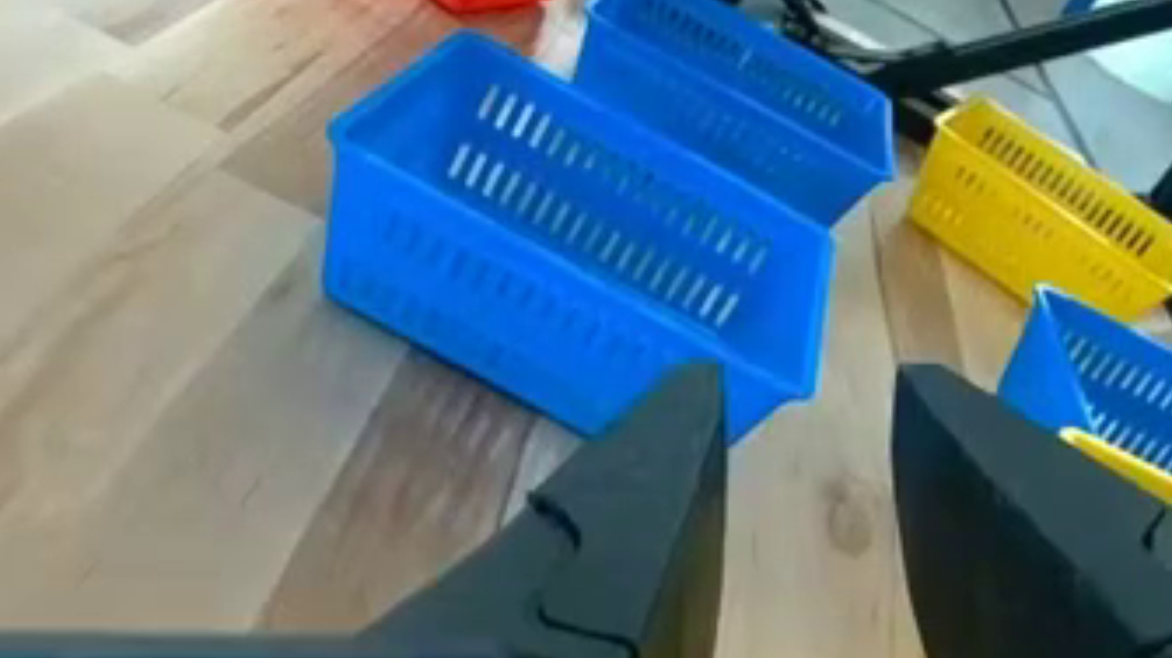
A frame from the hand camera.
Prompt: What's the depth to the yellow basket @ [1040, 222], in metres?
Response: 0.625

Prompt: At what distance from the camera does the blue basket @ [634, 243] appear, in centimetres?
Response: 42.5

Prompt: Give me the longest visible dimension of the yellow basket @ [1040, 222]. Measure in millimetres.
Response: 149

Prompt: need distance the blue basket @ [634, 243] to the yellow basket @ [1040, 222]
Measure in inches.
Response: 11.4

